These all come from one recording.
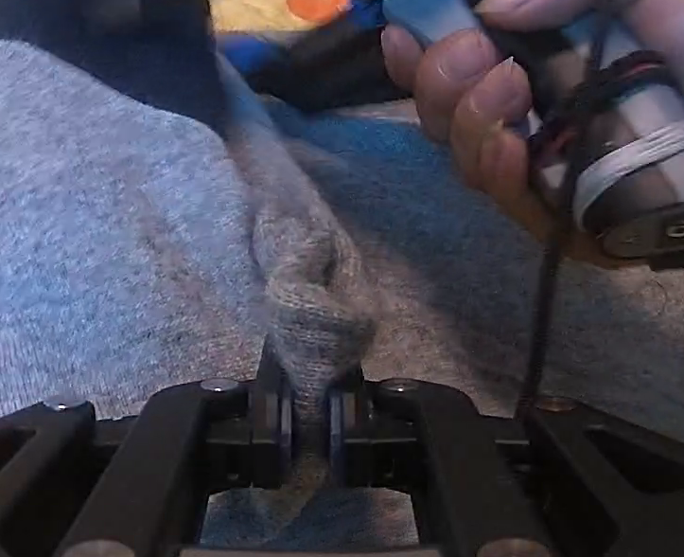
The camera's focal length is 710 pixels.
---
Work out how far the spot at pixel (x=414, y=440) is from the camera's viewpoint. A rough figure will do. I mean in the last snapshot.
97 millimeters
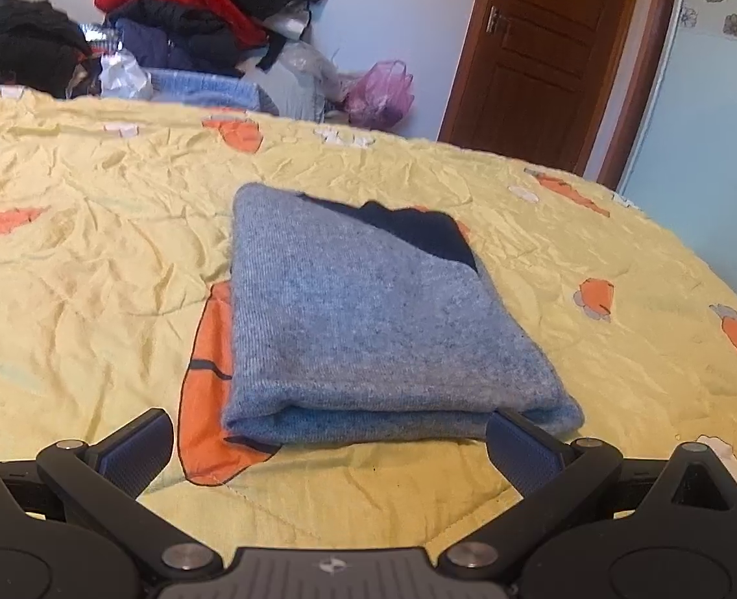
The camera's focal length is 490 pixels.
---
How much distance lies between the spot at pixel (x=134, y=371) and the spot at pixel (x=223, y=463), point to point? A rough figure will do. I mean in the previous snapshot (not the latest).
50 millimeters
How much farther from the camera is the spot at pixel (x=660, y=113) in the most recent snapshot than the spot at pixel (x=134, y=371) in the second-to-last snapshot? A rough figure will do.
1138 millimeters
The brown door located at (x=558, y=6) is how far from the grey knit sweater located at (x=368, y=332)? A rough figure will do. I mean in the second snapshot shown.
2653 millimeters
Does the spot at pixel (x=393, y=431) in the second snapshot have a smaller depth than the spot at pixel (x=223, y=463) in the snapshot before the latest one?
no
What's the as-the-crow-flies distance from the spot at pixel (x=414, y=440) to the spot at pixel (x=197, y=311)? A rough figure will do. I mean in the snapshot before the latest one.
72 millimeters
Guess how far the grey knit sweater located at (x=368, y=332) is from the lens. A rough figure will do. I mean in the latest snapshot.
300 millimeters
